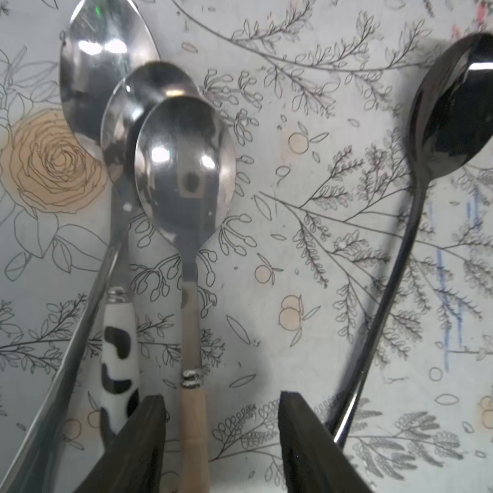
**Relative to where the hand is now, is the silver spoon at (466,89) left or right?**
Right

**How far forward, along the gripper's axis, is the silver spoon at (466,89) from the tips of the jaws in metres?**
Approx. 0.061 m

